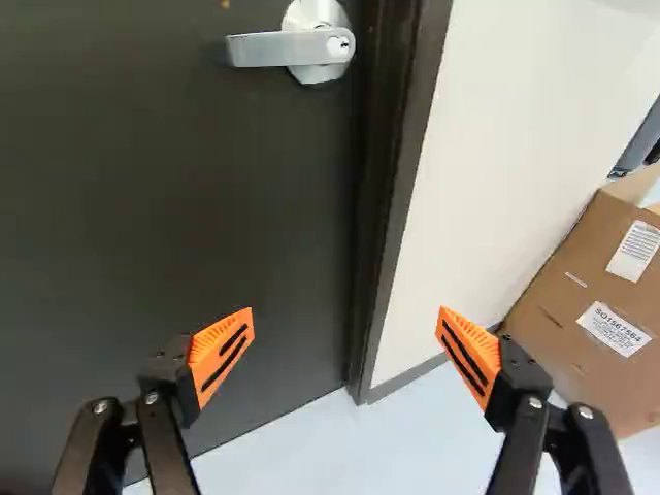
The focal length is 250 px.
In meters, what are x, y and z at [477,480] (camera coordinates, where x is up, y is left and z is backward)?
(-0.667, -0.419, -0.719)

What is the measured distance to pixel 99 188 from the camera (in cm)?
27.0

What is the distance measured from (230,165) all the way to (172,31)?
132mm

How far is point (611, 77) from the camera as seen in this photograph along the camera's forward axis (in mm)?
399

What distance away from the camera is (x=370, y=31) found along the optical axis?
27.9 cm

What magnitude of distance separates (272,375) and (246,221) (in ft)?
1.54

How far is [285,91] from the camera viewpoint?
0.958 ft

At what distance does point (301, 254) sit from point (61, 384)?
45.1cm

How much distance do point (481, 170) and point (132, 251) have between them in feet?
1.74

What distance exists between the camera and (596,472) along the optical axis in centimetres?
7.7

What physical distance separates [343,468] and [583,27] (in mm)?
1106

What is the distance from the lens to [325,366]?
0.75 metres

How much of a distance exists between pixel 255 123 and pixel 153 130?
0.355ft

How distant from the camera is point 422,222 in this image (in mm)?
414

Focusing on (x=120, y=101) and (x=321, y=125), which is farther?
(x=321, y=125)

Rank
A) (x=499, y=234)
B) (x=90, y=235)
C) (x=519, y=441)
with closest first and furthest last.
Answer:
(x=519, y=441) < (x=90, y=235) < (x=499, y=234)

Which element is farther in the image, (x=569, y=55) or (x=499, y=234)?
(x=499, y=234)

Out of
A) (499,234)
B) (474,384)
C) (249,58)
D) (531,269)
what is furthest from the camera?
(531,269)

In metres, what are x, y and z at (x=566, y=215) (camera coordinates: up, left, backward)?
(0.118, -0.629, -0.665)

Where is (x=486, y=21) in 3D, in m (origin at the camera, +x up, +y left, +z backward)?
(0.258, -0.161, -0.259)

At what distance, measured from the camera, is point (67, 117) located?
0.23 meters

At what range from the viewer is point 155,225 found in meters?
0.32

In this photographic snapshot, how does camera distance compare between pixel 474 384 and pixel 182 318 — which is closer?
pixel 474 384
